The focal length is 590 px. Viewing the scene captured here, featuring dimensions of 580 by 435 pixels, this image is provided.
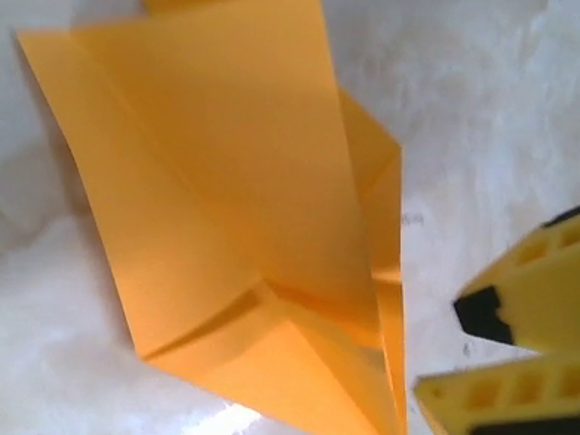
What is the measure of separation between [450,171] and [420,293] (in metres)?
0.06

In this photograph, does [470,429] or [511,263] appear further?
[511,263]

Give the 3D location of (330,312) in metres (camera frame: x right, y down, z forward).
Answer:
(0.014, 0.033, 0.206)

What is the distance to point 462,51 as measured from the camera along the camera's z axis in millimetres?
296

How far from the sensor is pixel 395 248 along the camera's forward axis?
0.710ft

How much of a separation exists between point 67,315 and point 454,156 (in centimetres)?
19.5

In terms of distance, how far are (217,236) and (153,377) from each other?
5.1cm

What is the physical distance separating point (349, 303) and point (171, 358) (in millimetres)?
63

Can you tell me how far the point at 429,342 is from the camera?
0.869ft

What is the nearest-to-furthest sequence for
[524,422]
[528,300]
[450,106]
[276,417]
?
[524,422] → [528,300] → [276,417] → [450,106]

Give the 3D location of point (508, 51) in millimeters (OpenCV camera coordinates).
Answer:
(111, -85, 320)

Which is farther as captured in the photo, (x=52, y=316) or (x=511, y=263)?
(x=511, y=263)

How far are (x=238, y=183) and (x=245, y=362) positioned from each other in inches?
2.46

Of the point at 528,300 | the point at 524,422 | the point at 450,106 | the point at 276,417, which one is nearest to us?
the point at 524,422

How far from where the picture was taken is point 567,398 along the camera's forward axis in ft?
0.40

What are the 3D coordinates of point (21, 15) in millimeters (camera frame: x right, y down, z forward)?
(-78, -59, 166)

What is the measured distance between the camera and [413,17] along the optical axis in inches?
10.83

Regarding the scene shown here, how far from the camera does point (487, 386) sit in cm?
14.2

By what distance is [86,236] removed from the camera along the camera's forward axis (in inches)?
6.76

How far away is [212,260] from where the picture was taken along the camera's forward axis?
19.4 cm

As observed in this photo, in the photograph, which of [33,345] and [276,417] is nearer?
[33,345]

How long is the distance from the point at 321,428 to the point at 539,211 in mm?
181

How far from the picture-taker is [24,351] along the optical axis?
0.515 feet
